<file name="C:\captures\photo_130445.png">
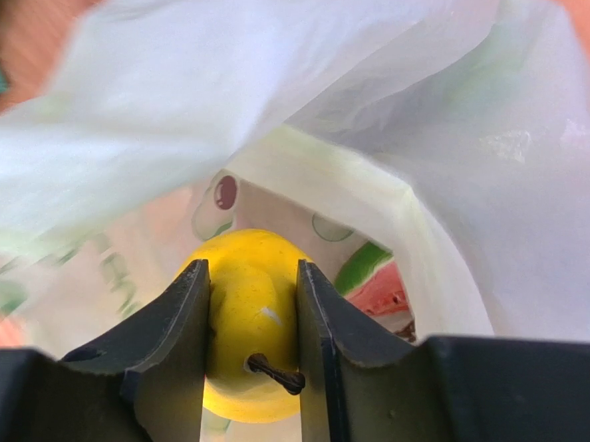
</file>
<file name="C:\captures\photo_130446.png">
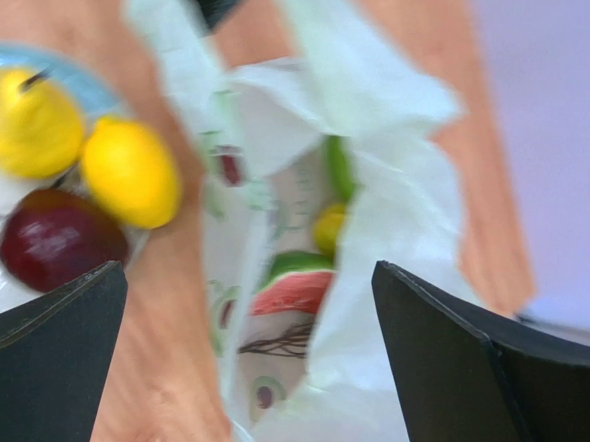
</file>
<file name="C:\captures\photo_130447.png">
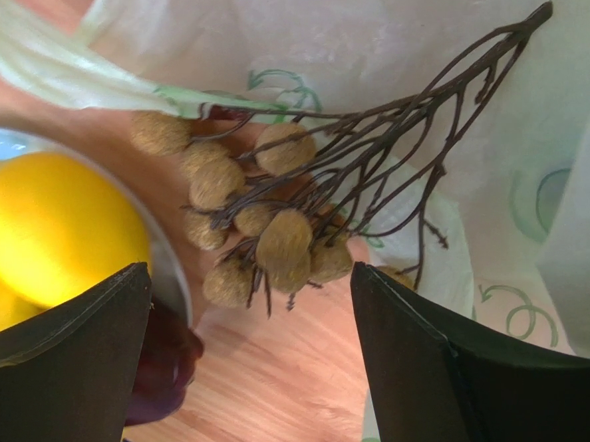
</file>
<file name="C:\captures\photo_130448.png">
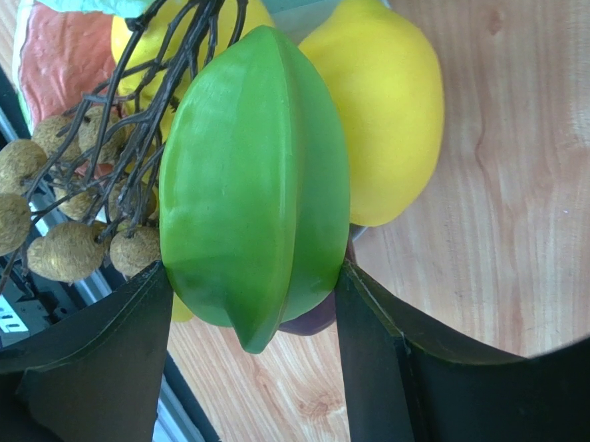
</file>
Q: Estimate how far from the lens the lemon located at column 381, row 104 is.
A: approximately 15.2 centimetres
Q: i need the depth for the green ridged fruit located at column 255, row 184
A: approximately 10.7 centimetres
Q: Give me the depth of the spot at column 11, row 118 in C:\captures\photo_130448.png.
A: approximately 26.7 centimetres
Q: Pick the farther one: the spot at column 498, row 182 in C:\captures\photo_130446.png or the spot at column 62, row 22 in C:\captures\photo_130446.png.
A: the spot at column 498, row 182 in C:\captures\photo_130446.png
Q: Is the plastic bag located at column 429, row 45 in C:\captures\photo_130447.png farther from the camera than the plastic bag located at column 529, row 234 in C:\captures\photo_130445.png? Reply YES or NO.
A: NO
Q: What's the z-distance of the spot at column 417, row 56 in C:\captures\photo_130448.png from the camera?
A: approximately 15.4 centimetres
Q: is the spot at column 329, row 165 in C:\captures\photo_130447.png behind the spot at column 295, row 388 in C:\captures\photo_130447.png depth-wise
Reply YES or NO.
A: NO
